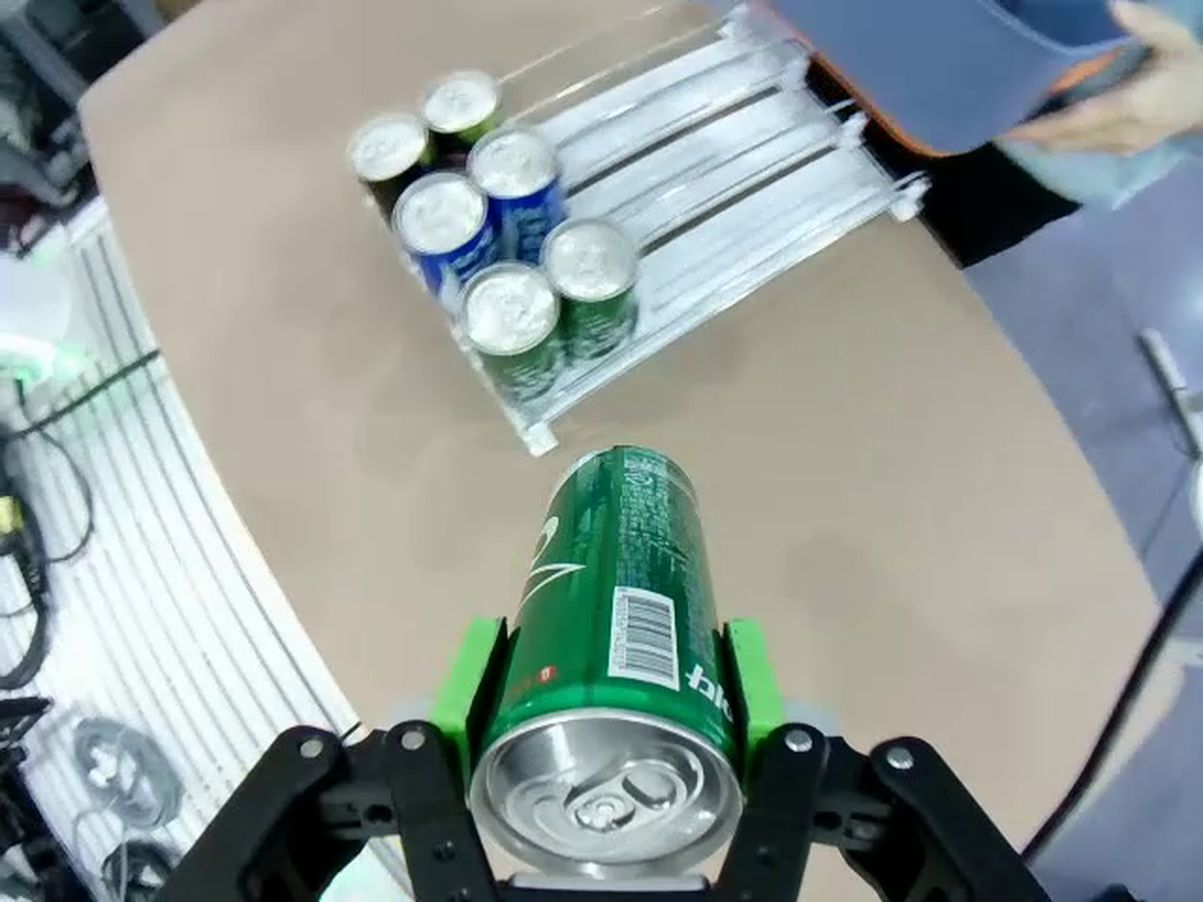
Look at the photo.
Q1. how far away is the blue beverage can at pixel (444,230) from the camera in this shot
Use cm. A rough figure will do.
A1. ~35 cm.

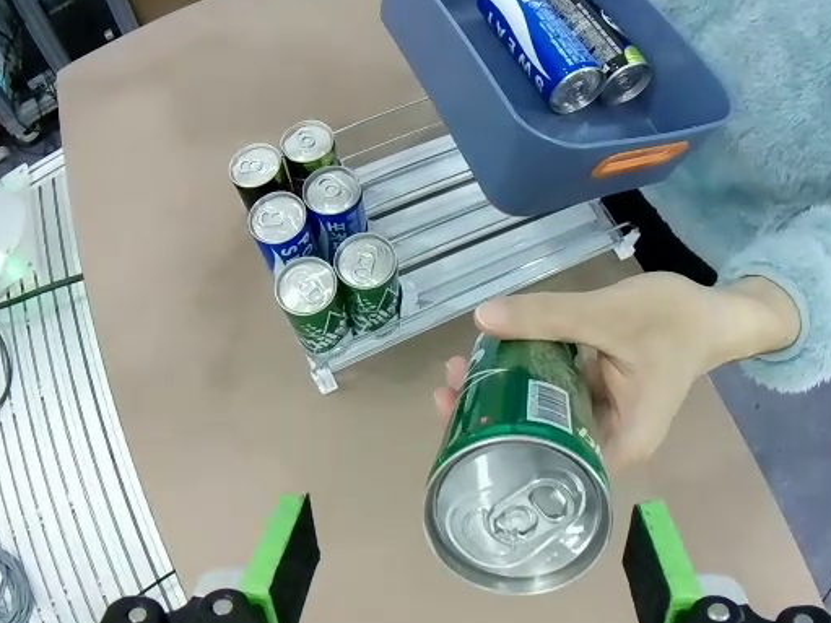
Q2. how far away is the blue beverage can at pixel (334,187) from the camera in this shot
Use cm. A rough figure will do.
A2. ~49 cm.

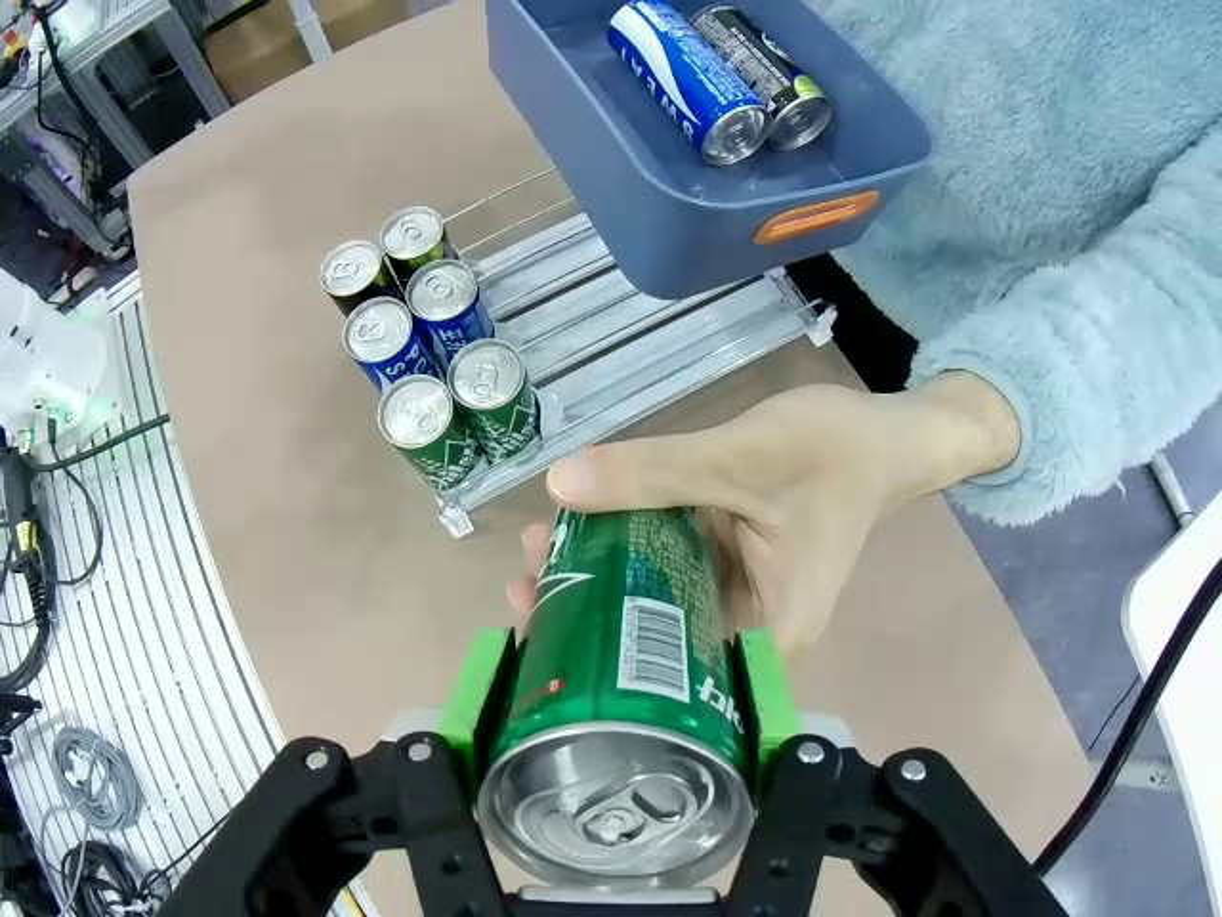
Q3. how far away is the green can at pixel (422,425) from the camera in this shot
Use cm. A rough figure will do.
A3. ~44 cm.

